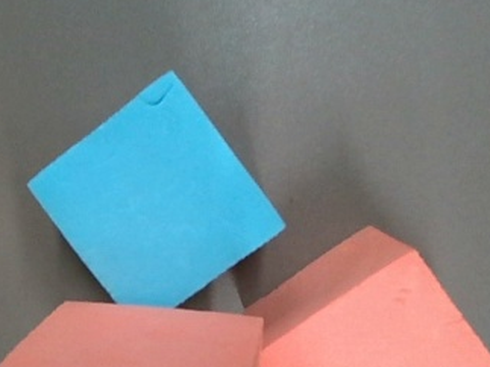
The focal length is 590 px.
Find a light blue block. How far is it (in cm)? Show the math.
Location: (152, 196)
Edge pixels: (99, 127), (211, 279)
Apparent size = √((211 − 99)² + (279 − 127)²) = 189 px
Real size ≈ 6.0 cm
Distance = focal length × real size ÷ apparent size = 590 × 6.0 ÷ 189 = 18.7 cm
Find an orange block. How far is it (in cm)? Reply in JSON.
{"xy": [370, 355], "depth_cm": 18.4}
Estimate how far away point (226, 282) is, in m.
0.247
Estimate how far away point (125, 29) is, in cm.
24.1
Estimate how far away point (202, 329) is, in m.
0.161
